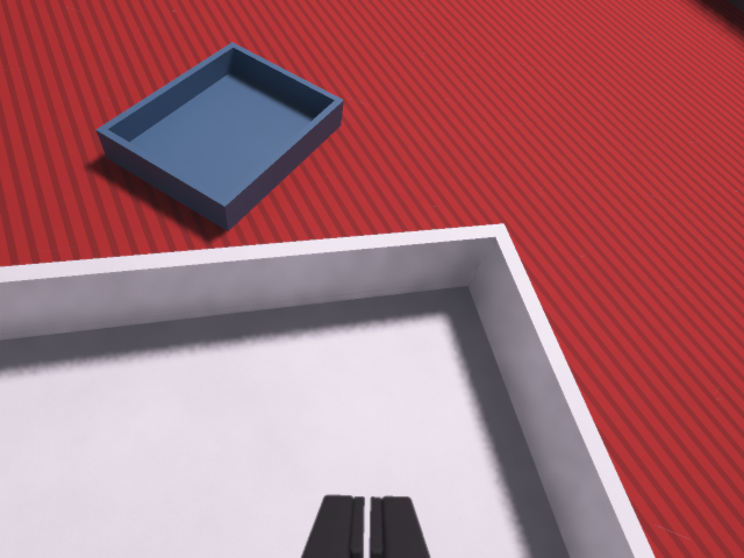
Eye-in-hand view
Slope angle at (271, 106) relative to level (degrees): 0
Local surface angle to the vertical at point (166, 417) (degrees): 90
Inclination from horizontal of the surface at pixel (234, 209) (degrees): 90
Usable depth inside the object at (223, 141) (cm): 1.6
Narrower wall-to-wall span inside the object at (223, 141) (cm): 8.0
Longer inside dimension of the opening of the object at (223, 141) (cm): 10.4
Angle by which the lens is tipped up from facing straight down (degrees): 35
